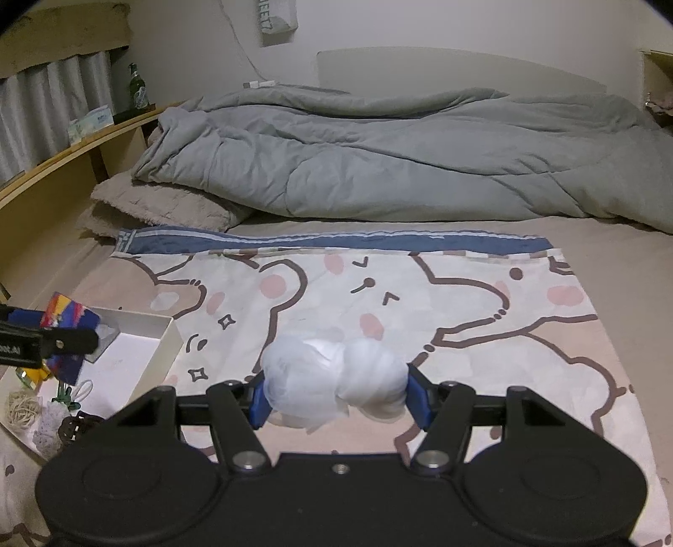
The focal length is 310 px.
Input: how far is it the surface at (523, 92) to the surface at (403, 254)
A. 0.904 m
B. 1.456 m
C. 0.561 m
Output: A
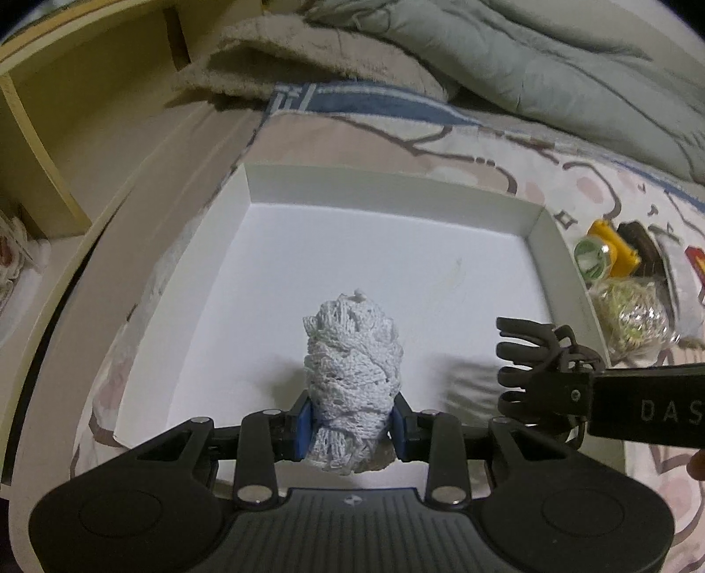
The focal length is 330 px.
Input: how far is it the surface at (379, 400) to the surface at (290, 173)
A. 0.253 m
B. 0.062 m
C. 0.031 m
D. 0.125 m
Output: A
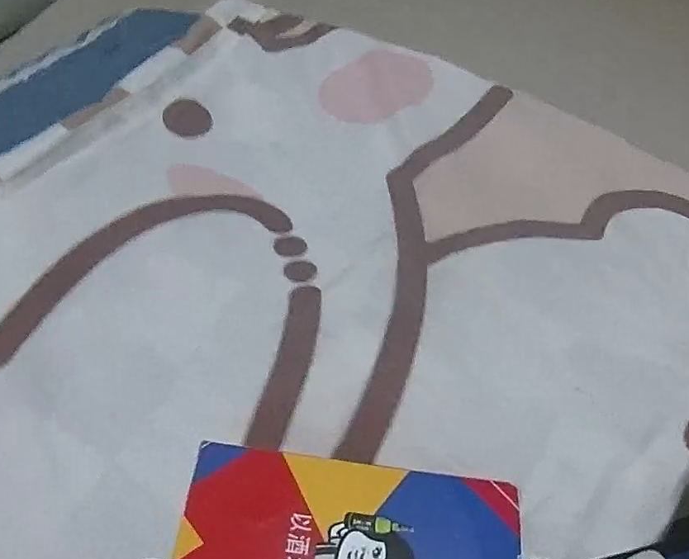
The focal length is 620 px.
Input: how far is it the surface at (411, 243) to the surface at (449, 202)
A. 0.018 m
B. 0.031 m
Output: B
